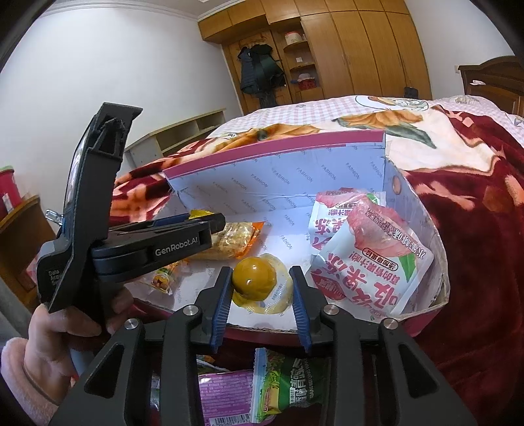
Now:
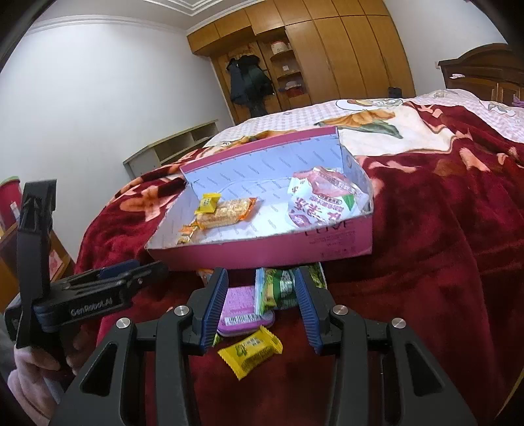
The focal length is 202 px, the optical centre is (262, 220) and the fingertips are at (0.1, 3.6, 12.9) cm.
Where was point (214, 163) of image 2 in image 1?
[205, 168]
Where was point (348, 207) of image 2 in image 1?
[406, 276]
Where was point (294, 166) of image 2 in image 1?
[317, 180]
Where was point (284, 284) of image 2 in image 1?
[296, 395]
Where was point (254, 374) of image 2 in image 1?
out of view
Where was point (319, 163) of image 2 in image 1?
[353, 180]
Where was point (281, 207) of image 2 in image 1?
[296, 241]
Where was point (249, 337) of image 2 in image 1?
out of view
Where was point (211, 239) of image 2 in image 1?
[198, 277]
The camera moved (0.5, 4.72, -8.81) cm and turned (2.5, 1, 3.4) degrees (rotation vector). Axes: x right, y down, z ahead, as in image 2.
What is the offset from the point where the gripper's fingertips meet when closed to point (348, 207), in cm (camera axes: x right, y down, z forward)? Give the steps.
Same point in image 1: (406, 276)
Lens distortion: too large to triangulate
Depth by eye ≈ 18.8 cm
Right of the camera ≈ 8.6 cm
Down from the camera ≈ -1.3 cm
From the fingertips = (right, down, depth) − fingertips = (8.6, -1.3, 18.8) − (0.1, 3.6, 12.9) = (8.5, -4.9, 5.9) cm
Between the fingers? no
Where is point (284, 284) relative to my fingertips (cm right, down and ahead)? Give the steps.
Same point in image 1: (296, 395)
Lens distortion: too large to triangulate
Depth by eye ≈ 16.7 cm
Right of the camera ≈ 1.9 cm
Down from the camera ≈ 5.6 cm
From the fingertips = (right, down, depth) − fingertips = (1.9, 5.6, 16.7) − (0.1, 3.6, 12.9) = (1.8, 2.0, 3.8) cm
Between the fingers? no
